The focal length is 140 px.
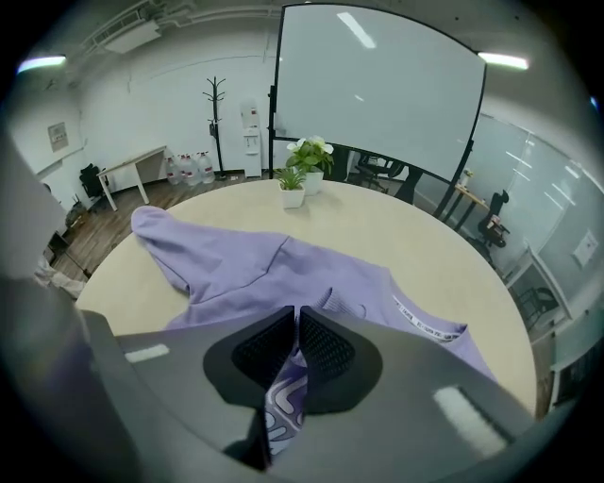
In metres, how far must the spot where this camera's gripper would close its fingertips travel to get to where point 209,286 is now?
0.10

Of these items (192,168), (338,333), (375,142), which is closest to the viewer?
(338,333)

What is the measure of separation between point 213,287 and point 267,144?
8.926ft

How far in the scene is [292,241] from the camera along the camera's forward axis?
0.638 ft

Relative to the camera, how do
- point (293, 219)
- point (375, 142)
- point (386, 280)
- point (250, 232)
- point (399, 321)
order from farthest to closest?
1. point (375, 142)
2. point (293, 219)
3. point (250, 232)
4. point (386, 280)
5. point (399, 321)

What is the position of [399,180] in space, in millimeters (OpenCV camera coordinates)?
(2796, -1583, 3333)

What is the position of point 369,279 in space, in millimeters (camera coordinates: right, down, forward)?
(93, 56, 173)

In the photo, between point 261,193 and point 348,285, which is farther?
point 261,193

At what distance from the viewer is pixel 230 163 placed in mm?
2271

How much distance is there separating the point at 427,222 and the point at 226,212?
0.55 meters

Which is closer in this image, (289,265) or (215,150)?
(289,265)

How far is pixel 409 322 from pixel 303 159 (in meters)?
0.35

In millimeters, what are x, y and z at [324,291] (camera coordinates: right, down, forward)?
(29, 63, 158)

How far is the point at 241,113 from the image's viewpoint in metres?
1.77

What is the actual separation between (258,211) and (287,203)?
0.07 meters

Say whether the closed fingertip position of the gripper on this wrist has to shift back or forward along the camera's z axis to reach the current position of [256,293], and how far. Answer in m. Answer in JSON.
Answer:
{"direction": "forward", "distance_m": 0.039}

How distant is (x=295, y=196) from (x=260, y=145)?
2.49m

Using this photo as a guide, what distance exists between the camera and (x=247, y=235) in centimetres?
22.0

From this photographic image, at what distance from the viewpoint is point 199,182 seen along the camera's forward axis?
216.9 cm

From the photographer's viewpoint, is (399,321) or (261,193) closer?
(399,321)

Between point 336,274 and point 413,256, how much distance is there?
184 millimetres

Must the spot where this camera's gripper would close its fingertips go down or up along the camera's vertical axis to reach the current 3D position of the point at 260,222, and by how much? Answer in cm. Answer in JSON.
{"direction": "up", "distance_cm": 8.3}

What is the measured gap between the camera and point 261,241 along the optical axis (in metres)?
0.20

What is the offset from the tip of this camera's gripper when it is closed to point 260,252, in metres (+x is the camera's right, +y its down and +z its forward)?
(-0.044, -0.033, 0.080)

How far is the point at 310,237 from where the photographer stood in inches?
9.85

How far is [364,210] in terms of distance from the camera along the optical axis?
0.34 metres

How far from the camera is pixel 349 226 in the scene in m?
0.28
